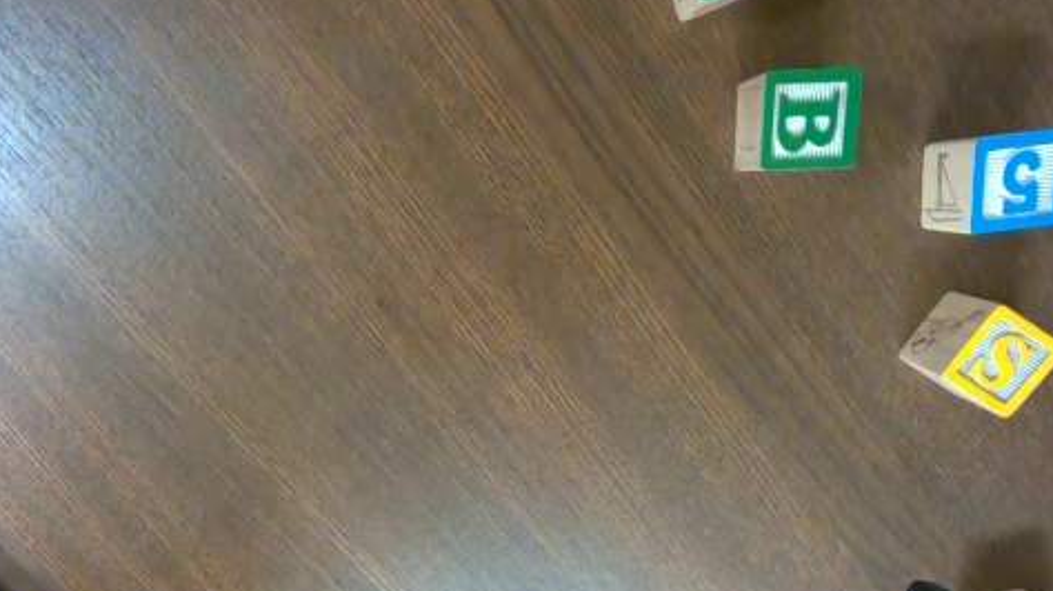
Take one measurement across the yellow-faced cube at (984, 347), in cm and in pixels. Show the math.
Actual size ≈ 3.2 cm
Edge pixels: (955, 394), (1009, 310)
Size in pixels = √((1009 - 955)² + (394 - 310)²) = 100 px
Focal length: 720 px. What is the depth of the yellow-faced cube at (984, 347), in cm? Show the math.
Depth = focal length × actual size / size in pixels = 720 × 3.2 / 100 = 23.0 cm
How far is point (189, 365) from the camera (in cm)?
29.1
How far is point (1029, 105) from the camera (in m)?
0.250
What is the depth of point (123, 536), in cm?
31.3
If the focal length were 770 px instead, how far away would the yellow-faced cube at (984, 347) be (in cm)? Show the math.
Depth = focal length × actual size / size in pixels = 770 × 3.2 / 100 = 24.6 cm
